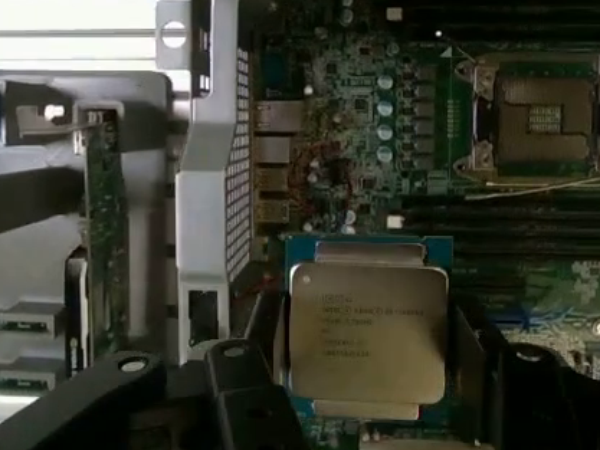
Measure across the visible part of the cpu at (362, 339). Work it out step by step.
Real span ≈ 4.1 cm
Edge pixels: (360, 405), (367, 239)
Apparent span = √((367 - 360)² + (405 - 239)²) = 166 px
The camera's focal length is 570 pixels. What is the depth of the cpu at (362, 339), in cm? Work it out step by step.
Distance = focal length · real span / apparent span = 570 · 4.1 / 166 = 14.1 cm
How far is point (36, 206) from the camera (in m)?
0.325
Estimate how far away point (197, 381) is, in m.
0.106
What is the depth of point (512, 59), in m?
0.323
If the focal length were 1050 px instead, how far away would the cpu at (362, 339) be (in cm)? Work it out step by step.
Distance = focal length · real span / apparent span = 1050 · 4.1 / 166 = 25.9 cm
